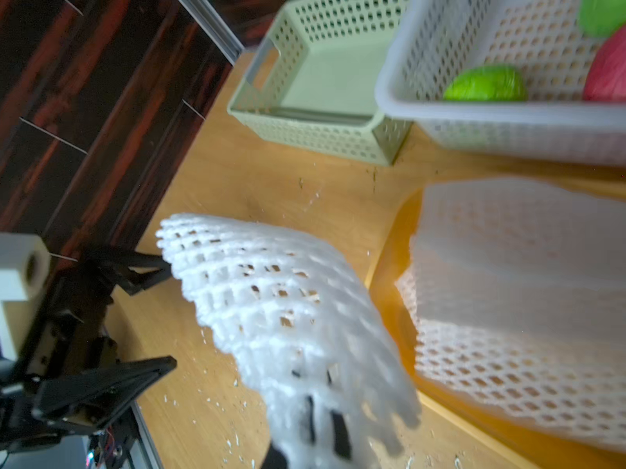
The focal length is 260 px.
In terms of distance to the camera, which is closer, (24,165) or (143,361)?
(143,361)

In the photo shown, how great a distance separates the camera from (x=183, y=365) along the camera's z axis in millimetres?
412

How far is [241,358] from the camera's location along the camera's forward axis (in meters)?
0.09

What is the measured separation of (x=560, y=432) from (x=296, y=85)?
52.3cm

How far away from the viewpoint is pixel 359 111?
38.3 centimetres

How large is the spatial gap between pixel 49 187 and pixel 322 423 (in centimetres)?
76.3

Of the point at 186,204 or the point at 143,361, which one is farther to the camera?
the point at 186,204

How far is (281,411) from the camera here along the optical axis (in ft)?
0.24

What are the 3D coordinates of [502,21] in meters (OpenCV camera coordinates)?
(0.219, -0.230, 0.311)

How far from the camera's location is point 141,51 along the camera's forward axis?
59.0 centimetres

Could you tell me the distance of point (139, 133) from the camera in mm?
637

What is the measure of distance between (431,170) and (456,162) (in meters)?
0.03

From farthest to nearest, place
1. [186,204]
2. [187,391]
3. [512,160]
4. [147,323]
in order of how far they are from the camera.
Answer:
[186,204], [147,323], [187,391], [512,160]

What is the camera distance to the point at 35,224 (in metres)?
0.55

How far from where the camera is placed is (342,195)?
356mm

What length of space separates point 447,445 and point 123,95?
0.81 metres

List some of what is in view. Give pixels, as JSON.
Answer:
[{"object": "net", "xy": [279, 299]}]

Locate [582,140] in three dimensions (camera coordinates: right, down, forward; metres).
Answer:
(0.194, -0.064, 0.198)
